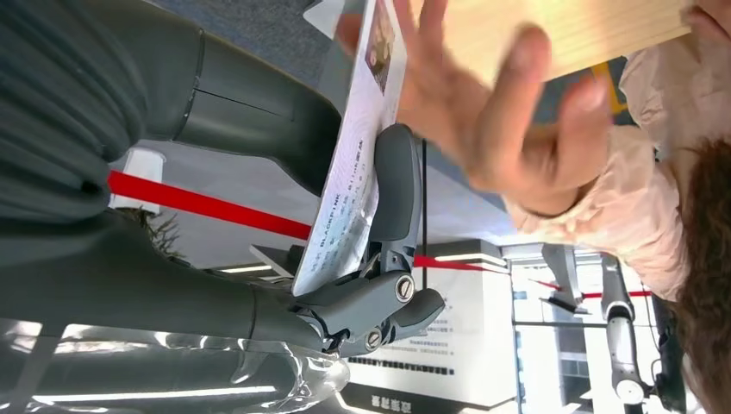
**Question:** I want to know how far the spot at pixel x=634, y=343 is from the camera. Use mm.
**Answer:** About 1475 mm.

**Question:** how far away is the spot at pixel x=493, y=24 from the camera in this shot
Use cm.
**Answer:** It's 44.9 cm away.

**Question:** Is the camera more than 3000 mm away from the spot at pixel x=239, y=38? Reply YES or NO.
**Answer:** NO.

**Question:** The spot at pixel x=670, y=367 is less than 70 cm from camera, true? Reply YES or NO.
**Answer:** NO.

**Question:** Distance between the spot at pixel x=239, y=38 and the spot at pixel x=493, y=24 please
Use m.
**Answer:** It comes to 1.422 m.

